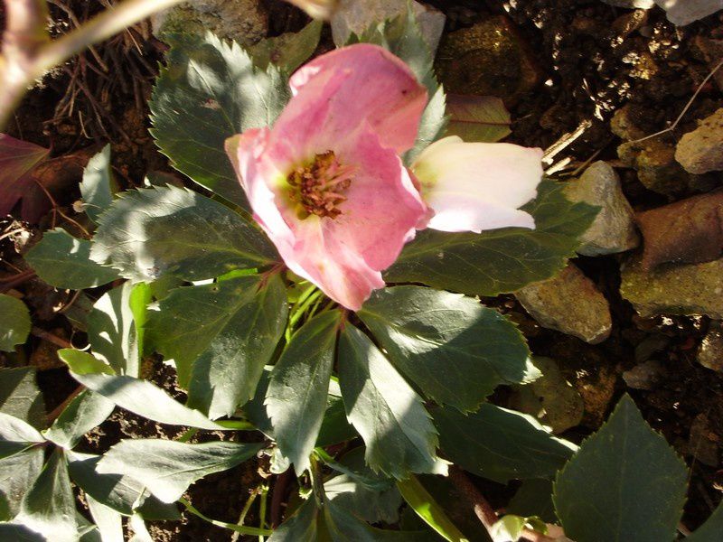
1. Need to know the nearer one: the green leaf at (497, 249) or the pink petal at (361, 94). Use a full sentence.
Between the green leaf at (497, 249) and the pink petal at (361, 94), the one more in the foreground is the pink petal.
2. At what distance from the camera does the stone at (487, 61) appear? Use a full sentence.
The distance from the camera to the stone at (487, 61) is 442 mm.
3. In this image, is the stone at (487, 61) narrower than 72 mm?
Yes.
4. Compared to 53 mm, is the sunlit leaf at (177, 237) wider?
No.
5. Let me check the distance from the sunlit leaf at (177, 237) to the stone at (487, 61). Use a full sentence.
The distance from the sunlit leaf at (177, 237) to the stone at (487, 61) is 159 mm.
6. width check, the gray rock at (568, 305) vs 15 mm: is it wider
Yes.
